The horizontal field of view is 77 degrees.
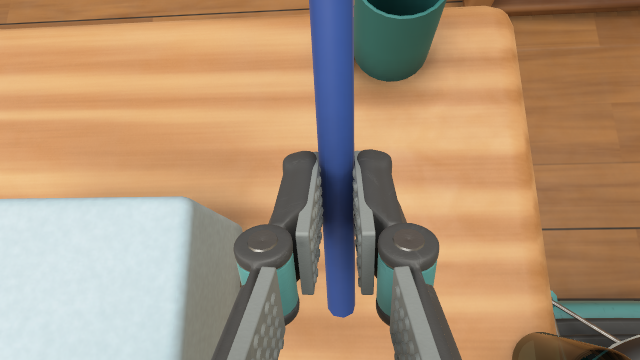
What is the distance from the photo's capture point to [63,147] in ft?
1.29

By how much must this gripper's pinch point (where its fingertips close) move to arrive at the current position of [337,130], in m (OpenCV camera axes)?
(-0.001, -0.023, -0.013)

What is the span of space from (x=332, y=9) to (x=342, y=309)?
11.8 cm

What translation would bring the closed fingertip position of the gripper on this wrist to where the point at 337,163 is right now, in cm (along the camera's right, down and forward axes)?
(0.0, -1.3, -0.6)

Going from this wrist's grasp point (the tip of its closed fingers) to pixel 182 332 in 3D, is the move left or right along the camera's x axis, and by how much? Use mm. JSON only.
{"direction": "left", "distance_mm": 81}

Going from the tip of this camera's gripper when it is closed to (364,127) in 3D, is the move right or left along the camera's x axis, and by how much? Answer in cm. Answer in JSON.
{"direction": "right", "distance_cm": 3.5}

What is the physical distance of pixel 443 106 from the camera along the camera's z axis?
37.6 cm

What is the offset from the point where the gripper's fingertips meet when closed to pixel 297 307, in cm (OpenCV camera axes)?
(-1.2, 2.8, -2.3)

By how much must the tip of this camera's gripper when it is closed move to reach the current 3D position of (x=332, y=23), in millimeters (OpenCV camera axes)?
(-3, -49, -30)

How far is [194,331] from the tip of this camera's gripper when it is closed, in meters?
0.15

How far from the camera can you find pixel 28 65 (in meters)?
0.42

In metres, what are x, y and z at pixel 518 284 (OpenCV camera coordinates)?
(0.163, 0.086, 0.334)

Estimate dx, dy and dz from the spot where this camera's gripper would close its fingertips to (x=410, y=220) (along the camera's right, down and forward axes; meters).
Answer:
(0.073, 0.027, 0.216)

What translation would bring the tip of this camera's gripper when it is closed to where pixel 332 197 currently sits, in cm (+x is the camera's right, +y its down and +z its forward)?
(-0.2, -0.2, 0.2)

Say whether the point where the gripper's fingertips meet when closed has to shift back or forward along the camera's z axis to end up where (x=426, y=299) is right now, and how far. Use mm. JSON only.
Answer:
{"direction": "back", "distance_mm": 50}

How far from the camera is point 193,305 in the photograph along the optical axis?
0.24m

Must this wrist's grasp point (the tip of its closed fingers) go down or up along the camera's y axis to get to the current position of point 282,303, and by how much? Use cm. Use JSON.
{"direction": "down", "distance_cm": 2.4}

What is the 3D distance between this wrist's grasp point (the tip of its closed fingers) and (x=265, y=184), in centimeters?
24.0
